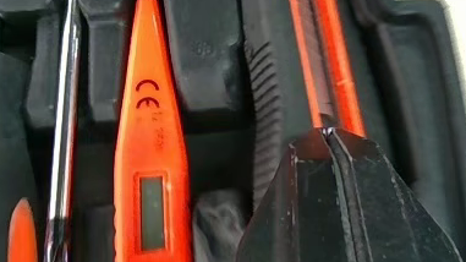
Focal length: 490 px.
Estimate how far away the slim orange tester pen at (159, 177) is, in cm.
10.9
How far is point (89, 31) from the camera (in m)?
0.129
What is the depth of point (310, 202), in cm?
6.9
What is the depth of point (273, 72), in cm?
11.7
